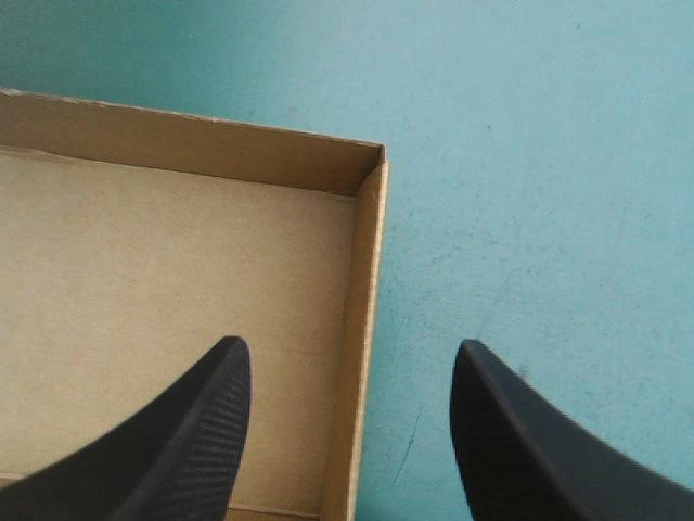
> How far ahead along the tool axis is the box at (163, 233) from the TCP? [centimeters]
17.7 cm.
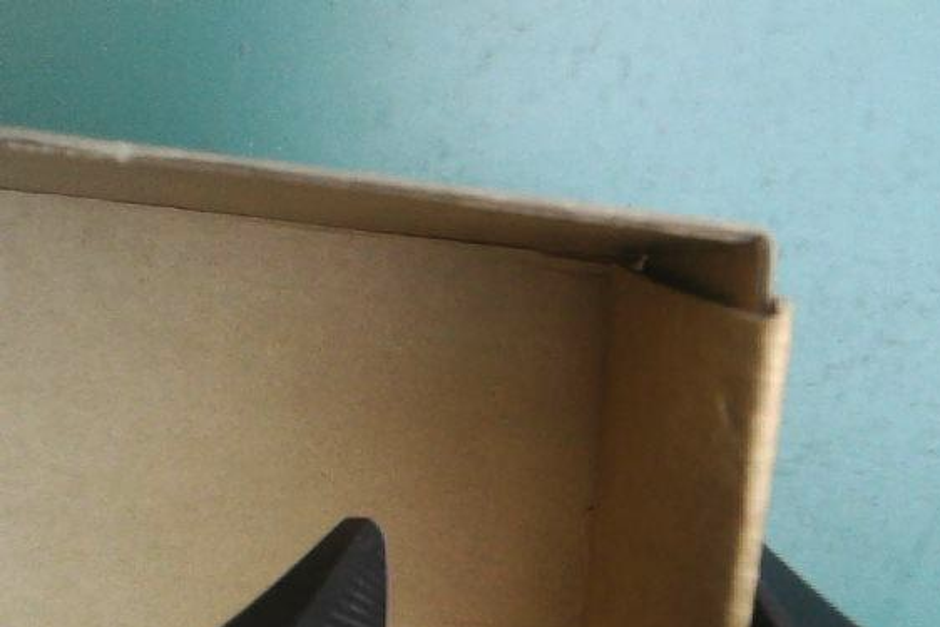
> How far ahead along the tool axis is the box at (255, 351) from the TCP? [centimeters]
6.6 cm.
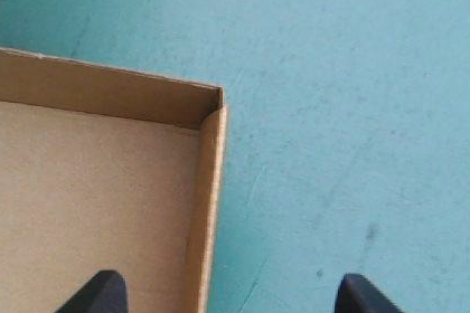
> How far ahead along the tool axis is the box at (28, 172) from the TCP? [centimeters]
17.3 cm.
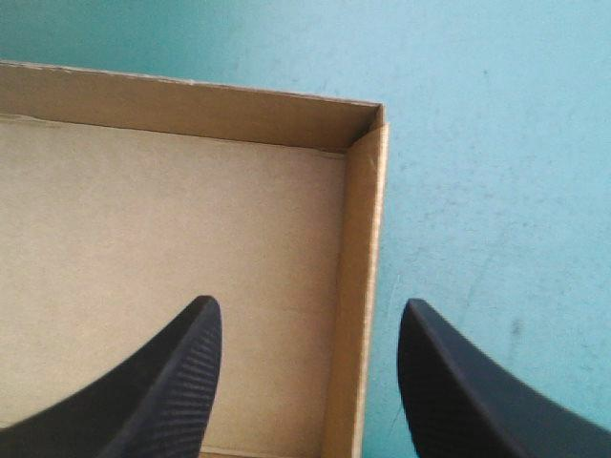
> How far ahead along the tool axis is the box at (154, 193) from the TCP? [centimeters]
14.6 cm.
